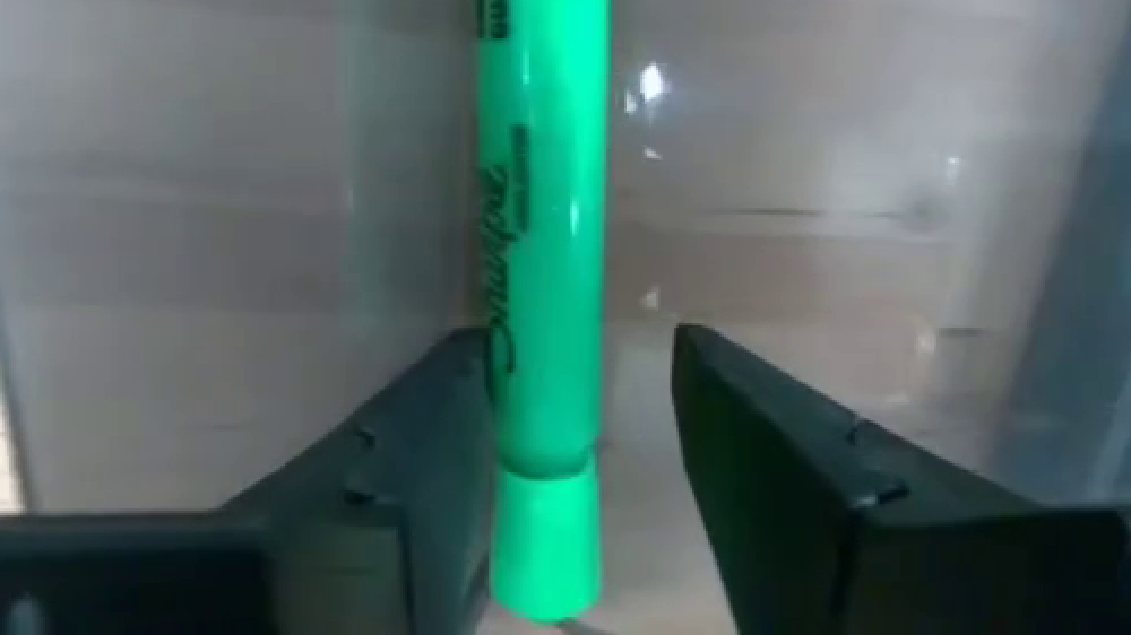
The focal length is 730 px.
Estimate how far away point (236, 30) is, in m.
0.10
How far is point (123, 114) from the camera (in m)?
0.10
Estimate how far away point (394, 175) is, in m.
0.11
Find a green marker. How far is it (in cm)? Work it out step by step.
Pixel: (541, 161)
Edges: (482, 222), (605, 222)
Size in pixels = 605 - 482 = 123 px
Actual size ~ 1.6 cm
Depth = focal length * actual size / size in pixels = 730 * 1.6 / 123 = 9.5 cm
